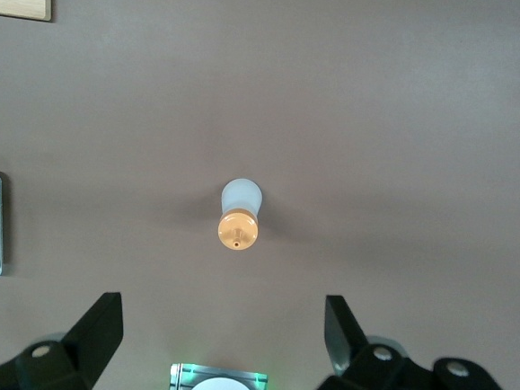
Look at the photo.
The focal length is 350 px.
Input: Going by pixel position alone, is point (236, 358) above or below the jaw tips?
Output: Point (236, 358) appears below the jaw tips in the shot.
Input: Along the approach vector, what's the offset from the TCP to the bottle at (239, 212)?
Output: To be level with the bottle at (239, 212), the gripper must still advance 0.300 m.
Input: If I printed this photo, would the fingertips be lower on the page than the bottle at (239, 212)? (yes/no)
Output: Yes.
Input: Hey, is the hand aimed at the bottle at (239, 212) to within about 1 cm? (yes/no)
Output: No
